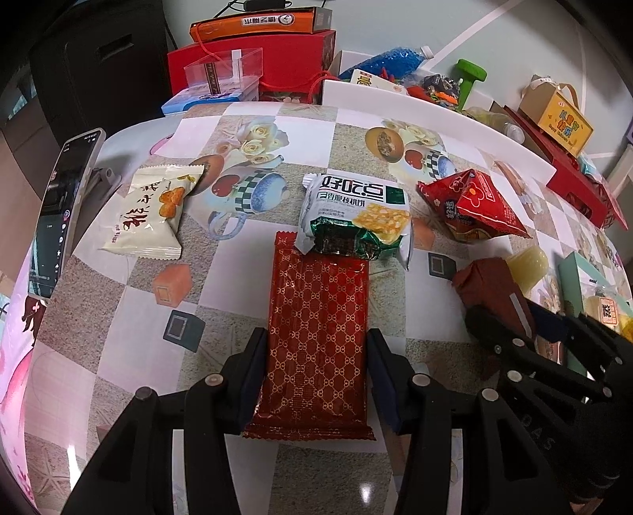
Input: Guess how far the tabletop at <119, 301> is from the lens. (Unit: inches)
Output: 5 in.
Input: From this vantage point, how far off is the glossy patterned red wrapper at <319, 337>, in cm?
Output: 12 cm.
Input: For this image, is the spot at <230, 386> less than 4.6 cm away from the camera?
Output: No.
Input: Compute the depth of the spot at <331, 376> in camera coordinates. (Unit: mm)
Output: 111 mm.
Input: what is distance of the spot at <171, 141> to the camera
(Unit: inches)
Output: 8 in.
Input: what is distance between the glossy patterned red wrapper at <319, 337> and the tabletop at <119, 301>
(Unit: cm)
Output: 14 cm.
